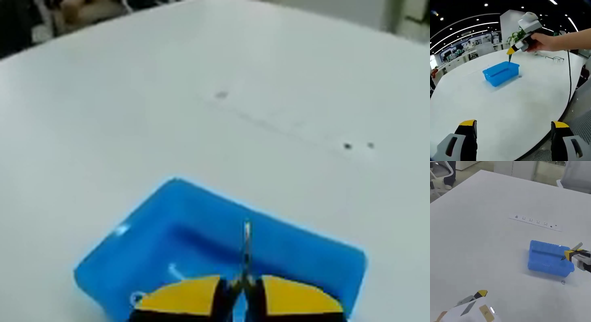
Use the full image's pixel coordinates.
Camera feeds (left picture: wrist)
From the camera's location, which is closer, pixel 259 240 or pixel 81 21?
pixel 259 240

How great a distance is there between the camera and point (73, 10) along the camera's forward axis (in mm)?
1706

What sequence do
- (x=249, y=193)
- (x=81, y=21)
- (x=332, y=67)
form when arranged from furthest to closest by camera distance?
(x=81, y=21)
(x=332, y=67)
(x=249, y=193)

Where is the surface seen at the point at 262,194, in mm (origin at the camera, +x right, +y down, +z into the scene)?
(47, 34, 339)

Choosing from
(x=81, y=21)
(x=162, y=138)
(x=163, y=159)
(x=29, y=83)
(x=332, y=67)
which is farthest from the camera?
(x=81, y=21)

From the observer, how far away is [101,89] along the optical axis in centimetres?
50.5

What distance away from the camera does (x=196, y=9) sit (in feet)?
2.918

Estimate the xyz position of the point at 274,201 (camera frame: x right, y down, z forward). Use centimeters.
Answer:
(5.7, 4.0, 33.1)

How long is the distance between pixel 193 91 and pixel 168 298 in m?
0.439

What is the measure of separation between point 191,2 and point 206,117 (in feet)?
2.151

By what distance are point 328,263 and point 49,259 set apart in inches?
9.05

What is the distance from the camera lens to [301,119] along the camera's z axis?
44.6 centimetres

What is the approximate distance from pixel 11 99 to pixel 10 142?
130mm

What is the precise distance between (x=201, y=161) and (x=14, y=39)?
2.279 m

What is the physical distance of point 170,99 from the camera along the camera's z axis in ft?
1.588

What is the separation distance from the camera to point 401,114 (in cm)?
46.0

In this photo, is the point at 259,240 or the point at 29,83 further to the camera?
the point at 29,83

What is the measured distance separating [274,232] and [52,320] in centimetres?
18.6

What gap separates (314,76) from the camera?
0.550 meters

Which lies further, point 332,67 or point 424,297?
point 332,67

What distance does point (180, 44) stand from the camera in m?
0.661

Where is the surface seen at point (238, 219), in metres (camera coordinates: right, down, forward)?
(0.018, 0.045, 0.260)

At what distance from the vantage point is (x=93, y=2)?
1689 mm
